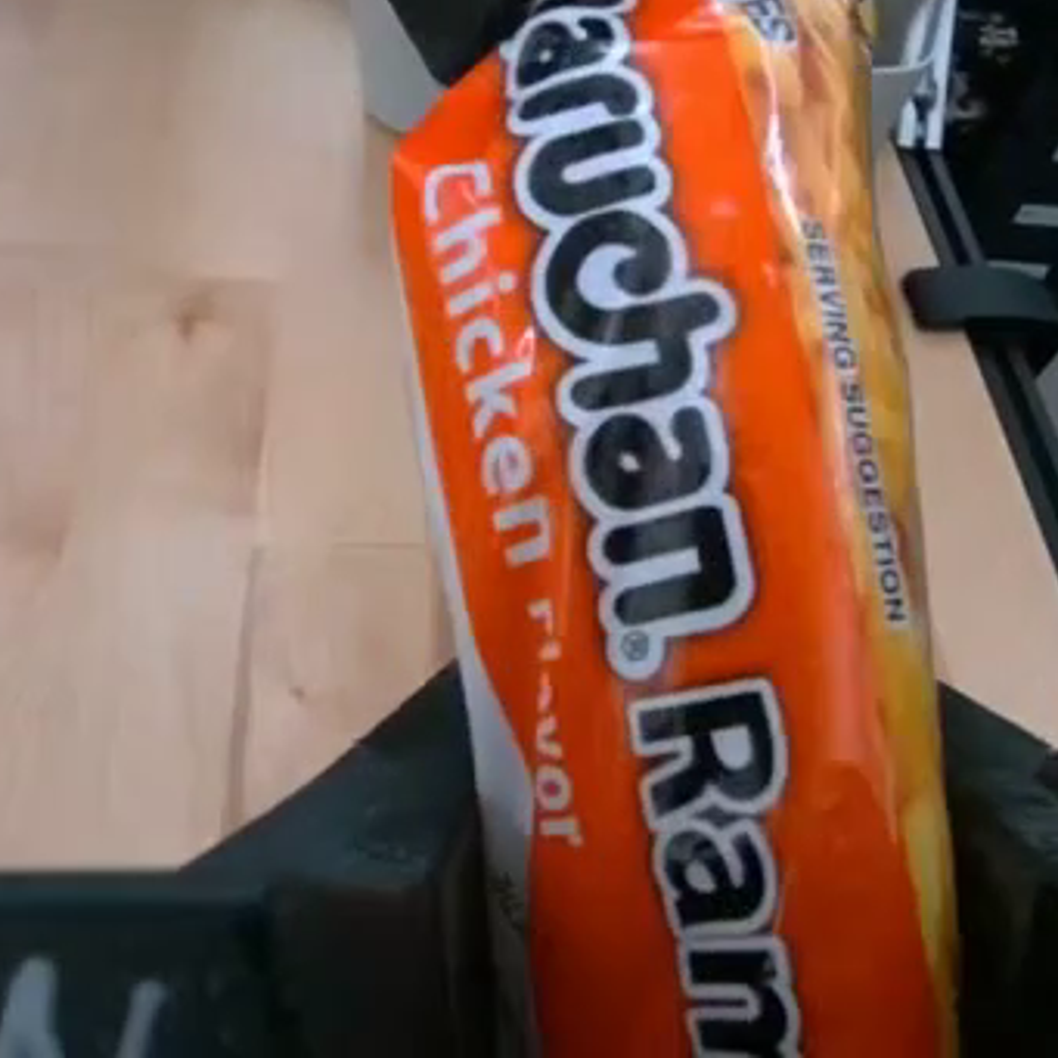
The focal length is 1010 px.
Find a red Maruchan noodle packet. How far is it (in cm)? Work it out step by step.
Location: (659, 361)
Opposite edges: (438, 529), (910, 481)
Size in the image = √((910 - 438)² + (529 - 481)²) = 474 px
Actual size ≈ 3.3 cm
Depth = focal length · actual size / size in the image = 1010 · 3.3 / 474 = 7.0 cm
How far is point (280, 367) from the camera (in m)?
0.30
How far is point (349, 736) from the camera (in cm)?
23.9
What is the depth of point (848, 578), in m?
0.06
